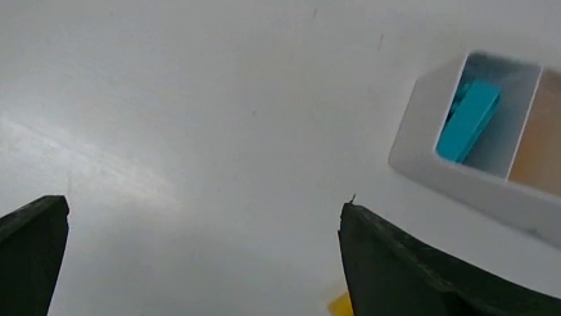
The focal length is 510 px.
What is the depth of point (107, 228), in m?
0.388
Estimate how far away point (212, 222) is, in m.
0.402
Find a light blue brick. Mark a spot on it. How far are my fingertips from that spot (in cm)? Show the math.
Where the fingertips would meet: pixel (200, 212), depth: about 14.9 cm
Light blue brick: pixel (467, 121), depth: about 36.6 cm
Forward = object depth - fingertip depth = 36.6 - 14.9 = 21.7 cm
Right of the fingertips: about 18.6 cm
Down from the fingertips: about -4.2 cm
Total distance = sqrt(forward^2 + right^2 + down^2) = sqrt(21.7^2 + 18.6^2 + (-4.2)^2) = 28.9 cm
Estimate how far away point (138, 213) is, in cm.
39.3
